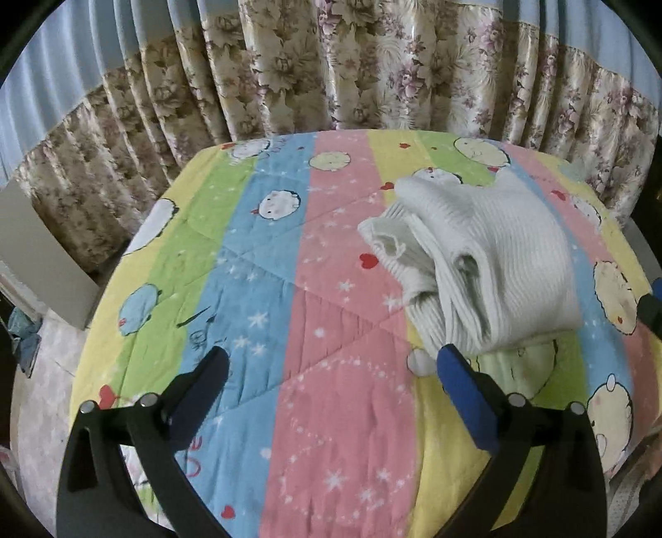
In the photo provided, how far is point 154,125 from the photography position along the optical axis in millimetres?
612

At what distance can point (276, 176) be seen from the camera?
0.42 m

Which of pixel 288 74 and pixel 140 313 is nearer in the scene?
pixel 140 313

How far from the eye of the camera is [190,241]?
0.34m

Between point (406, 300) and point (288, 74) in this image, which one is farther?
point (288, 74)

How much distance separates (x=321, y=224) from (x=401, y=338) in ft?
0.59

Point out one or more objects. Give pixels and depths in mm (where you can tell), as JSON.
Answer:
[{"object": "striped cartoon quilt", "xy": [314, 330], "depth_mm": 239}, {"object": "white ribbed knit garment", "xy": [488, 257], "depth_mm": 167}, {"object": "white cabinet", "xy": [37, 257]}]

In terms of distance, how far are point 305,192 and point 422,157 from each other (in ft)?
0.79

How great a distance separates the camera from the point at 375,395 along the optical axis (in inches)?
7.71

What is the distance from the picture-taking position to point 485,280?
16.3 cm

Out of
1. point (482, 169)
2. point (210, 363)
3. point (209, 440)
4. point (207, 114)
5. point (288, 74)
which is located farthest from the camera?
point (207, 114)

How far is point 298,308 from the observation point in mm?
257

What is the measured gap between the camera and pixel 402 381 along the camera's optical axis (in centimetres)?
20.0

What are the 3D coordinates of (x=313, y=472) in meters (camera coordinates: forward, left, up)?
(0.156, 0.014, -0.159)

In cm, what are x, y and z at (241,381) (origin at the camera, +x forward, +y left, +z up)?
(21.0, 8.3, -10.1)

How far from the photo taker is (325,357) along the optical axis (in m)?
0.22

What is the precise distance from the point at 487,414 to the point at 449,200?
0.20 metres

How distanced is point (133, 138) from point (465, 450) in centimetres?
120.0
